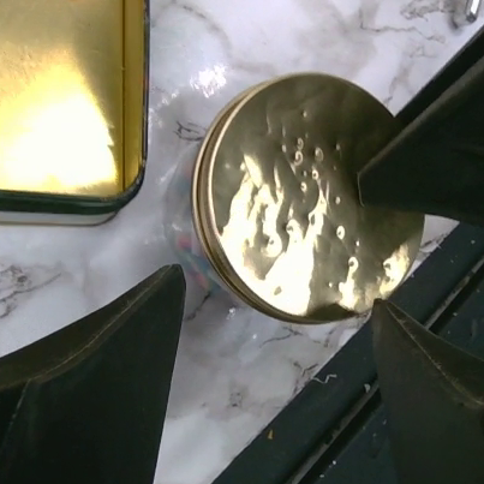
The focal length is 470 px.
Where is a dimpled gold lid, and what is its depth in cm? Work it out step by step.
Pixel: (309, 256)
Endpoints: (273, 80), (335, 320)
Apparent span = √((335 − 273)² + (320 − 80)²) = 248 px
Real span ≈ 7.9 cm
Depth = focal length × real span / apparent span = 470 × 7.9 / 248 = 15.0 cm
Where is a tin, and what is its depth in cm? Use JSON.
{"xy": [53, 154], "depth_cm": 17.6}
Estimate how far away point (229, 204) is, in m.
0.140
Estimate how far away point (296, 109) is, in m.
0.152
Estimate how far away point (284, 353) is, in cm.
21.7
